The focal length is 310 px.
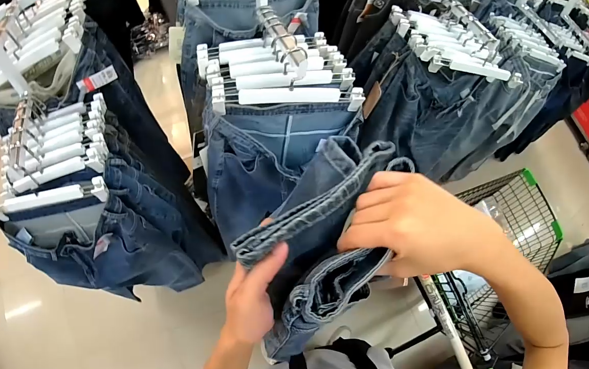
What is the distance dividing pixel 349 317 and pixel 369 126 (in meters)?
1.110

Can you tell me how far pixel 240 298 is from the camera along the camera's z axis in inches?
10.10

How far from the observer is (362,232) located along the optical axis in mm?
250

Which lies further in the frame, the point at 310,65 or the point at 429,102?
the point at 429,102

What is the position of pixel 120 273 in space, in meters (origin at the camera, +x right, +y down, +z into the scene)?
(-0.447, 0.221, 0.693)

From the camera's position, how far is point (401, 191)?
0.820 feet

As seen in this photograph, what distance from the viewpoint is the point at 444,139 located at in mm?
1115

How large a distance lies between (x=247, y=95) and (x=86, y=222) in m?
0.450

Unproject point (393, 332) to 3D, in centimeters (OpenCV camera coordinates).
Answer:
(54.9, 79.6, 151.4)

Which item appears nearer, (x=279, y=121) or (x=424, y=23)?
(x=279, y=121)

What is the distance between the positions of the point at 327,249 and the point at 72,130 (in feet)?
1.871

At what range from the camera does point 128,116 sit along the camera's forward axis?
2.275 ft

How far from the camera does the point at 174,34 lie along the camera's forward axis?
2.164 ft

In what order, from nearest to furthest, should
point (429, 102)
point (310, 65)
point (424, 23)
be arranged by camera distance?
point (310, 65) → point (424, 23) → point (429, 102)

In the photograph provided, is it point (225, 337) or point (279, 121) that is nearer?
point (225, 337)

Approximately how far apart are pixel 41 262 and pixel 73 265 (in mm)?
97

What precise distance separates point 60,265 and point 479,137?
5.604ft

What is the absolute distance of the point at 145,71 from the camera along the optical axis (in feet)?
7.388

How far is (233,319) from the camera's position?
266 mm

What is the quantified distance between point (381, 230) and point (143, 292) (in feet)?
5.309

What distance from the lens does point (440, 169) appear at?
1645mm

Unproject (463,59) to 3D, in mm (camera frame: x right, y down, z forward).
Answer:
(459, -348, 716)

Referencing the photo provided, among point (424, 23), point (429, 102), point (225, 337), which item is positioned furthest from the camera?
point (429, 102)
